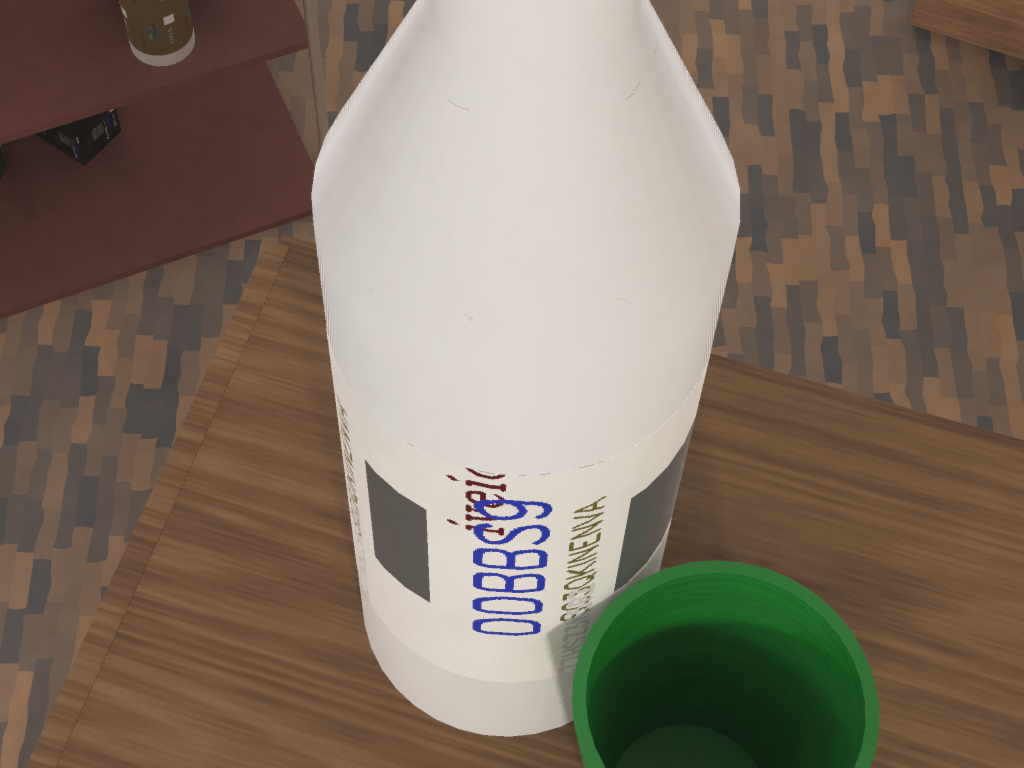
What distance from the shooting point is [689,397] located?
34.3cm

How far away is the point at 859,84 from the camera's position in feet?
6.57

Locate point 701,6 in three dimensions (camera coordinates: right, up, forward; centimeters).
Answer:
(21.5, 42.9, 205.3)

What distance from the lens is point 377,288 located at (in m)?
0.30

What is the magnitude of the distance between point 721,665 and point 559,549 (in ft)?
0.29

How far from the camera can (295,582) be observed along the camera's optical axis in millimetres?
483

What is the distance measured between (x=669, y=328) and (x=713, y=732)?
186 mm

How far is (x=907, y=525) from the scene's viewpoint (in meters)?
0.50

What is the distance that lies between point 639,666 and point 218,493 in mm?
135

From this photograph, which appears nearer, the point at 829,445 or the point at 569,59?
the point at 569,59

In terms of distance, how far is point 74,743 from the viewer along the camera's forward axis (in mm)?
460

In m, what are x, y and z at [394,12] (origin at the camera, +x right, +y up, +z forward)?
(-0.132, 0.419, 2.038)

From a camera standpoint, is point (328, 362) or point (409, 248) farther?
point (328, 362)

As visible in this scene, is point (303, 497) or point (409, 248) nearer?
point (409, 248)

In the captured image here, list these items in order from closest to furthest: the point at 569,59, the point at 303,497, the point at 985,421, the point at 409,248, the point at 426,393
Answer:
the point at 569,59
the point at 409,248
the point at 426,393
the point at 303,497
the point at 985,421

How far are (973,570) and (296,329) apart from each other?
0.20 m

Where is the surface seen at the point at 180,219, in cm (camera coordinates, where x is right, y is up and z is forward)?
(-34.5, 17.1, 188.2)

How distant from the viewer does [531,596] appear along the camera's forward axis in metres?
0.38

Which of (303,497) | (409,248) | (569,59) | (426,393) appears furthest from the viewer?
(303,497)

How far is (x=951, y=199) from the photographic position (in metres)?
1.93

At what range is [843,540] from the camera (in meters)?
0.49

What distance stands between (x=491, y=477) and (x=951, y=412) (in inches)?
60.33

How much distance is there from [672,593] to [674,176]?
5.53 inches
